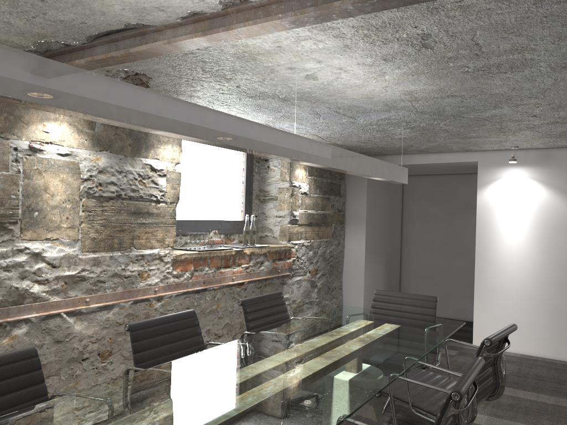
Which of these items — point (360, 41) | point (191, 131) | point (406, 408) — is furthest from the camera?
point (406, 408)

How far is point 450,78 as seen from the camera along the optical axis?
266 centimetres

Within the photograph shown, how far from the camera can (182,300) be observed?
3.74m

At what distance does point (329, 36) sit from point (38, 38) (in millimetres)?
1313

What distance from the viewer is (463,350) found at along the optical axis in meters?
5.20

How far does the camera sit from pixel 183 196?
14.1 ft

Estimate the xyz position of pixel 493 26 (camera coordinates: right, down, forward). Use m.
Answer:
(0.83, -0.73, 1.94)

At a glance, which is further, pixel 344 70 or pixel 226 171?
pixel 226 171

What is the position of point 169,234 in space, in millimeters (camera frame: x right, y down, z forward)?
(-841, 166, 3630)

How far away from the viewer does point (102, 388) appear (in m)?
1.85

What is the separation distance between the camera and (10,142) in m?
2.63

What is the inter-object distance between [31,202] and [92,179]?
410 mm

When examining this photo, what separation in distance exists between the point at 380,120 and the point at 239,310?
6.69ft

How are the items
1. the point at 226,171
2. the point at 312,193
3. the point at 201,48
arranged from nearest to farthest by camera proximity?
the point at 201,48 < the point at 226,171 < the point at 312,193

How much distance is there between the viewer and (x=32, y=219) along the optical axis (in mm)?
2733

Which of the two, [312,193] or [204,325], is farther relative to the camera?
[312,193]

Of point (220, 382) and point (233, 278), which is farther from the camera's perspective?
point (233, 278)

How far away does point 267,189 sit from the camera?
5.22 m

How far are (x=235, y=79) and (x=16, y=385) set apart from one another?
186 centimetres

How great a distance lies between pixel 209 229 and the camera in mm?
4554

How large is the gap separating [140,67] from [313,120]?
165 centimetres

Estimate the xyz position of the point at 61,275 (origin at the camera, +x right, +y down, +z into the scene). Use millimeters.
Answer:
(-1304, 369, 2881)

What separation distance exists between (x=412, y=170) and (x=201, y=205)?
3.17 m
